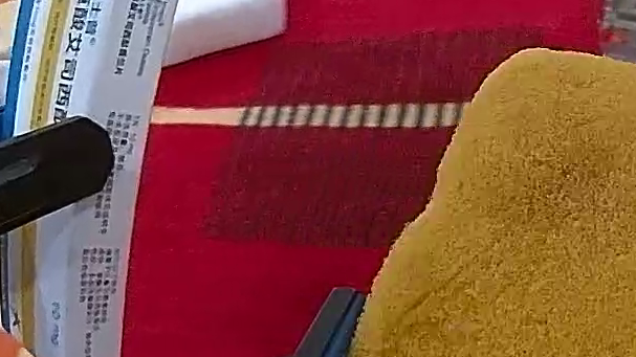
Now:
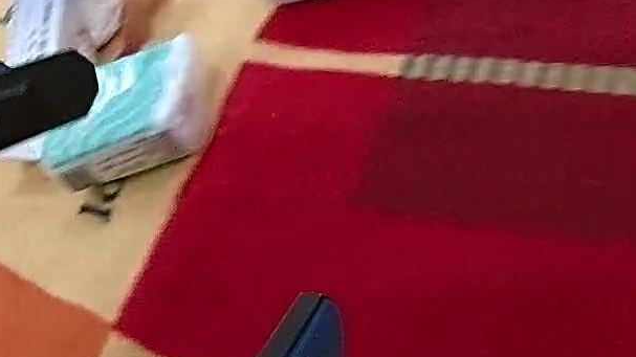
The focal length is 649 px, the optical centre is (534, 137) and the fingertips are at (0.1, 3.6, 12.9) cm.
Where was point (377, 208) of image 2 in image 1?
[217, 235]
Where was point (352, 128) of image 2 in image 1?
[201, 172]
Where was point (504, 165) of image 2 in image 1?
[317, 193]
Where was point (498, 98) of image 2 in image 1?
[317, 139]
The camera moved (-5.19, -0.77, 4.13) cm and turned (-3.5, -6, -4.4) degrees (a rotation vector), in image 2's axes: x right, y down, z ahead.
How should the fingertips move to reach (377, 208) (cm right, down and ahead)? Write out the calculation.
Match in image 1: (217, 235)
Lens distortion: too large to triangulate
Estimated depth ≈ 21.1 cm
Right of the camera = (x − centre x) × depth / focal length = (377 − 534) × 21.1 / 649 = -5.1 cm
Down from the camera = (y − centre y) × depth / focal length = (208 − 137) × 21.1 / 649 = 2.3 cm
Offset = (right, down, depth) − fingertips = (-5.1, 2.3, 21.1) − (0.1, 3.6, 12.9) = (-5.2, -1.3, 8.2) cm
Between the fingers? no
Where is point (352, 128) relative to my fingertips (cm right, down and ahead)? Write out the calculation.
Match in image 1: (201, 172)
Lens distortion: too large to triangulate
Estimated depth ≈ 23.3 cm
Right of the camera ≈ -6.7 cm
Down from the camera ≈ -0.3 cm
Offset = (right, down, depth) − fingertips = (-6.7, -0.3, 23.3) − (0.1, 3.6, 12.9) = (-6.8, -3.9, 10.4) cm
Between the fingers? no
